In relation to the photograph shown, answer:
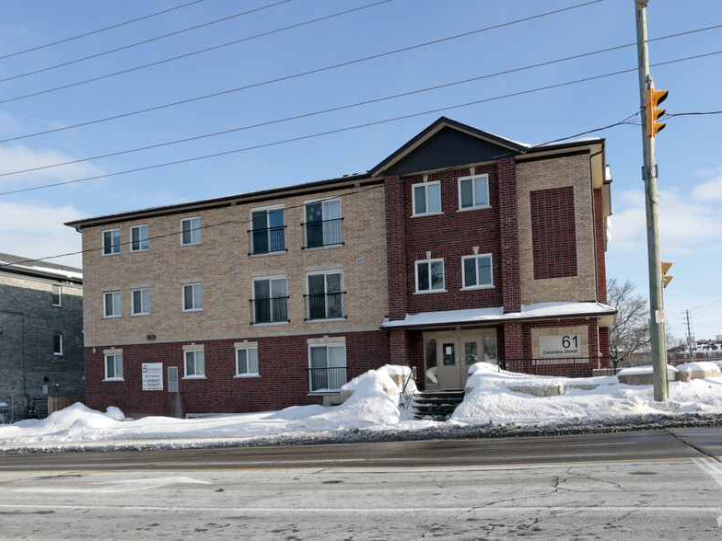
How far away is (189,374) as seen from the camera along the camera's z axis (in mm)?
31848

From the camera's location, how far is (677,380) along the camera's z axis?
20.5m

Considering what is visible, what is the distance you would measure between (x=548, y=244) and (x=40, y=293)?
28.3m

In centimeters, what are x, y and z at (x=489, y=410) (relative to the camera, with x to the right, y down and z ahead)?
(363, 397, 2025)

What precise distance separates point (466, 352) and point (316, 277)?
7.01 m

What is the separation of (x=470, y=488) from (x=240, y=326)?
2276 cm

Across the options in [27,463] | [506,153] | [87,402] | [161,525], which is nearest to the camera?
[161,525]

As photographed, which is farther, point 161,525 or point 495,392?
point 495,392

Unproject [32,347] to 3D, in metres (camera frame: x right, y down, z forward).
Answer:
(-17.83, 4.18, 38.74)

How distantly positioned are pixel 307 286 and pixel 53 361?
18.6 m

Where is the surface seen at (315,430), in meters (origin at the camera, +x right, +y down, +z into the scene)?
(-1.38, 4.82, 21.58)

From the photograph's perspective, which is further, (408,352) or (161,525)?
(408,352)

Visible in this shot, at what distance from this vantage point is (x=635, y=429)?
16471 mm

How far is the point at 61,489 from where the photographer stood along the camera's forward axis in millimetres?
11588

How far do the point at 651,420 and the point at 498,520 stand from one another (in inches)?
446

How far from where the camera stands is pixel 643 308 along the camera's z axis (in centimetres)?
6564

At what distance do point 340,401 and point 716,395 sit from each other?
1290cm

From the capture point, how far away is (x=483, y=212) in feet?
88.8

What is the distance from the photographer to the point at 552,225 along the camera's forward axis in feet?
85.5

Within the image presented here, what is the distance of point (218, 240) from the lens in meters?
31.7

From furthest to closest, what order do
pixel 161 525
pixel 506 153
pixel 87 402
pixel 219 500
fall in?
1. pixel 87 402
2. pixel 506 153
3. pixel 219 500
4. pixel 161 525

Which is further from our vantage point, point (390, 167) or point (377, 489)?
point (390, 167)

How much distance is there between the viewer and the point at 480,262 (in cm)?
2711
